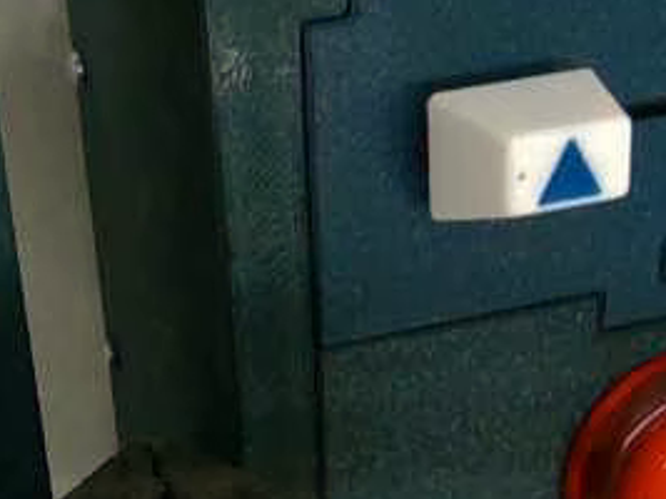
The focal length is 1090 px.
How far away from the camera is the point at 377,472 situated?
13.5cm

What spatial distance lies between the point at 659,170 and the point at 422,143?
0.100 feet

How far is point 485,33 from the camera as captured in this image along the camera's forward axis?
0.405 ft

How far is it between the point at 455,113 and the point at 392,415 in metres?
0.037

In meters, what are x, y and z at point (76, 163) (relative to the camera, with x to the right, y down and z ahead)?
(-0.047, -0.016, 0.194)

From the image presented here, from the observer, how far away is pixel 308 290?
0.124m

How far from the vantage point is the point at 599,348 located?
14.2 centimetres

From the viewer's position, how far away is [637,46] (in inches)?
5.17

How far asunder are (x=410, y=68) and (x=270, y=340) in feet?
0.109

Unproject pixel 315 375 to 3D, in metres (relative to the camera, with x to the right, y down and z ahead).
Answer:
(-0.003, 0.015, 0.127)

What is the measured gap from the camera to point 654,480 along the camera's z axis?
14.2 centimetres

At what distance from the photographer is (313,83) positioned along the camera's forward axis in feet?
0.385

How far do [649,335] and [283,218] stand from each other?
0.169 feet

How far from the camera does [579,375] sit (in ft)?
0.465

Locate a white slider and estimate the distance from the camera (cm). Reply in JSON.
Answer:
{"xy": [527, 148], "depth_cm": 11.5}
